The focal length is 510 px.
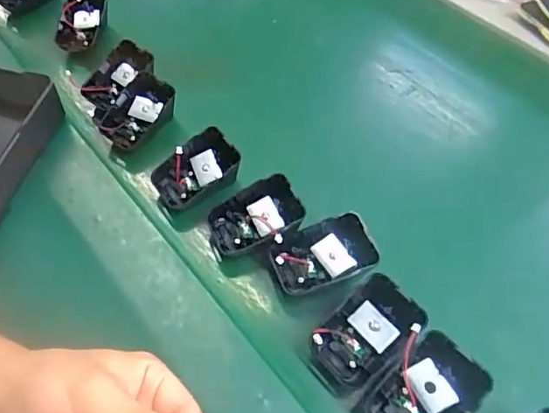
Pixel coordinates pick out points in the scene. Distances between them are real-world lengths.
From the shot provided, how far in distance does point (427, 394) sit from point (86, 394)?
0.216 m

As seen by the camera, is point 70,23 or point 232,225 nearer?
point 232,225

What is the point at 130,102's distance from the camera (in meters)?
0.445

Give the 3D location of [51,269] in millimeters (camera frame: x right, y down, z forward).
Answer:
(-174, 49, 378)

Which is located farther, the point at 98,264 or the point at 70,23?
the point at 70,23

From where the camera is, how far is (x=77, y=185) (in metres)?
0.414

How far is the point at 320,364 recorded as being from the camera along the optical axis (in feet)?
1.212

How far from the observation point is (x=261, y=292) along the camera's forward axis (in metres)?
0.392

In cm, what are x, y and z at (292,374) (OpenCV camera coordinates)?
(0.7, 11.0, 36.5)

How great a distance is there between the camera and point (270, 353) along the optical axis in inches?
14.58

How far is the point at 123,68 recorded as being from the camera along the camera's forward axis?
1.513 ft

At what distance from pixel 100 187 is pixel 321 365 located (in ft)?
0.721

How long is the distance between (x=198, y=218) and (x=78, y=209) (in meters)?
0.100

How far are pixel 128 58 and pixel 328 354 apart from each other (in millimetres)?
305

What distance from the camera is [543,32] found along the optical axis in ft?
1.805

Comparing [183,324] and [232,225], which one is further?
[232,225]

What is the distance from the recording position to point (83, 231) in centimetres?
39.2

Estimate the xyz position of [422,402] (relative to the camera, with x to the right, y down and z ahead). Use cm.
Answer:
(8.5, 11.8, 35.3)

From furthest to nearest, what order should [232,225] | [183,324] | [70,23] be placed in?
[70,23] > [232,225] > [183,324]

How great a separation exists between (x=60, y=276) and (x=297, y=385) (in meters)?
0.187

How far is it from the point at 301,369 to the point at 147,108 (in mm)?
246

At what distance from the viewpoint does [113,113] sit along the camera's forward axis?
446 mm

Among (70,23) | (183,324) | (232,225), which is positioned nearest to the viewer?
(183,324)
